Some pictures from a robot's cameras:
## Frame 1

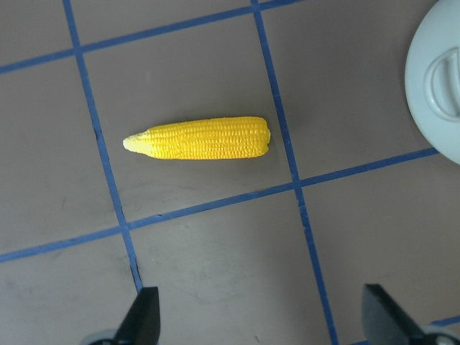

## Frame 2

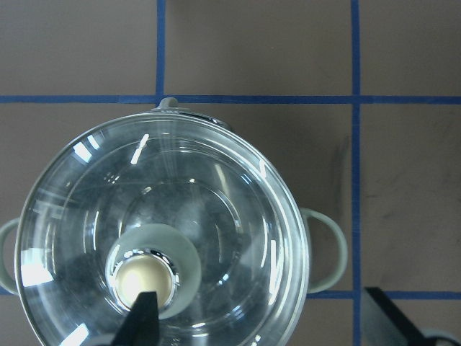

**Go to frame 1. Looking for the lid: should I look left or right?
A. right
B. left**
A

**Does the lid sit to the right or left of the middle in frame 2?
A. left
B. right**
A

